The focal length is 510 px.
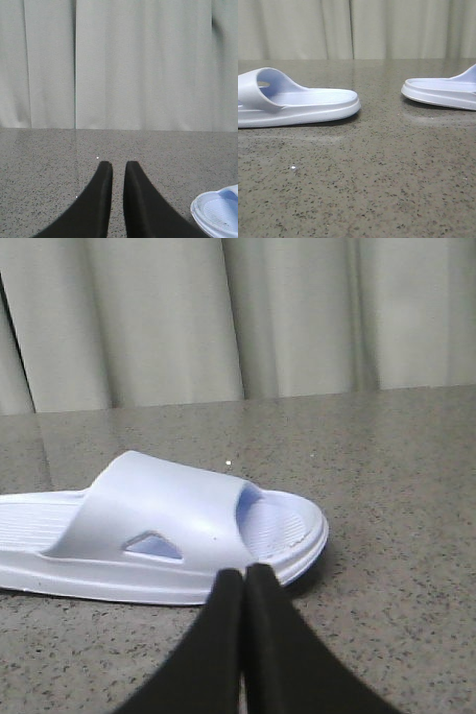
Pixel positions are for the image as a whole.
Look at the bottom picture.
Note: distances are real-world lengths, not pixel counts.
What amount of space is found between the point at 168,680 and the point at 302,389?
0.579m

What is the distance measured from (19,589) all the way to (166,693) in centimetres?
24.4

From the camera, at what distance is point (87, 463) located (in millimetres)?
473

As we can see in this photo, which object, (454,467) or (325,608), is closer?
(325,608)

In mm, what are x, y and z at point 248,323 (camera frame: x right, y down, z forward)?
(13, -183, 614)

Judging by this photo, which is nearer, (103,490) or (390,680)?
(390,680)

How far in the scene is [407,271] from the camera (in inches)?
22.37

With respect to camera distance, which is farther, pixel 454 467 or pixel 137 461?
pixel 454 467

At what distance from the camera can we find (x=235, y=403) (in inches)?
24.35

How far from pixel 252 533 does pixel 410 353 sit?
1.326 feet

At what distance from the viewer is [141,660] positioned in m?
0.234

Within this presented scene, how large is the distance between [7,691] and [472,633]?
0.671 ft

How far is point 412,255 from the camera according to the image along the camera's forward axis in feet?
1.840

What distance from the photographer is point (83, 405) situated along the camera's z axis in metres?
0.641

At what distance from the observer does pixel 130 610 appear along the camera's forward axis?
0.268 meters

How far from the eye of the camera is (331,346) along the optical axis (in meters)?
0.605

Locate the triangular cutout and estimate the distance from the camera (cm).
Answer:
(153,544), 26.5 cm

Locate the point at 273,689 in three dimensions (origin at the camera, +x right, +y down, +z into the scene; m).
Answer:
(0.005, 0.028, 0.069)
